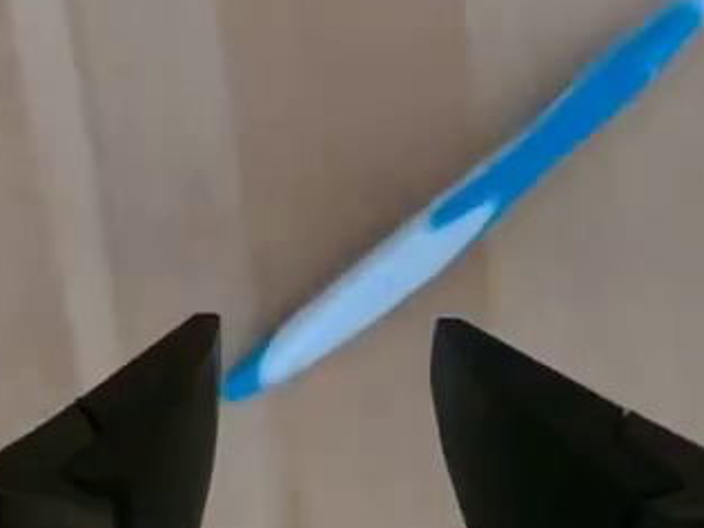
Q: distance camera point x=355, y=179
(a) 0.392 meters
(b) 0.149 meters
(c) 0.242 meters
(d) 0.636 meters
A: (b) 0.149 meters
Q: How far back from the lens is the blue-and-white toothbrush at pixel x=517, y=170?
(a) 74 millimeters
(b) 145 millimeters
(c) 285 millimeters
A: (b) 145 millimeters
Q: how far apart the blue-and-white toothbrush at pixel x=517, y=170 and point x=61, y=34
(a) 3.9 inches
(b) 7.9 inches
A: (a) 3.9 inches
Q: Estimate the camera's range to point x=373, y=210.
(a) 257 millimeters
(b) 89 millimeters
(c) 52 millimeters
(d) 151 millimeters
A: (d) 151 millimeters
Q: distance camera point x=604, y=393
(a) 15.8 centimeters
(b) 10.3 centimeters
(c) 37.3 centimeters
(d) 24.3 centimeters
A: (a) 15.8 centimeters
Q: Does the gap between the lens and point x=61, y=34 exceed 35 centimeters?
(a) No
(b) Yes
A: (a) No
